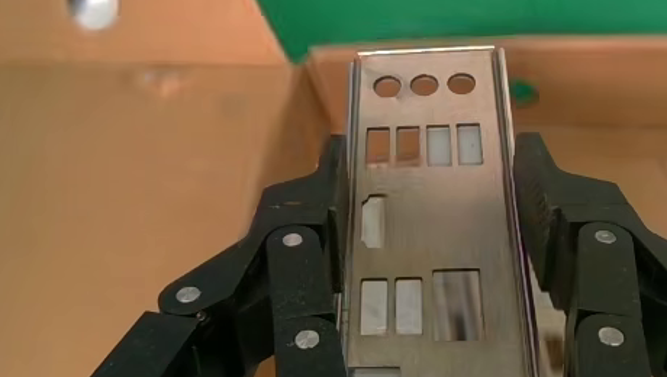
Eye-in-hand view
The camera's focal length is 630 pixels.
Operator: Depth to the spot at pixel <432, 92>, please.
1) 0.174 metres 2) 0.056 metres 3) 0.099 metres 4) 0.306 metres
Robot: 1) 0.174 metres
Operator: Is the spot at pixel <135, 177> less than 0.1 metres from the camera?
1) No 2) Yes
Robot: 1) No
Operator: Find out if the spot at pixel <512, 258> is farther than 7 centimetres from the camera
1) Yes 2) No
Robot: 1) Yes
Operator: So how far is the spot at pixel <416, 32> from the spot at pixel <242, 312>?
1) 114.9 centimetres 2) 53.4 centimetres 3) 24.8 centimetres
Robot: 3) 24.8 centimetres
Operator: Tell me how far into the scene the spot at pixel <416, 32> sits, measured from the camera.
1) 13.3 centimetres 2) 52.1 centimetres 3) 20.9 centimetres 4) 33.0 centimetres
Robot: 4) 33.0 centimetres
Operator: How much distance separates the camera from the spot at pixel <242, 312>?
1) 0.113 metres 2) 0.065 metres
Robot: 1) 0.113 metres
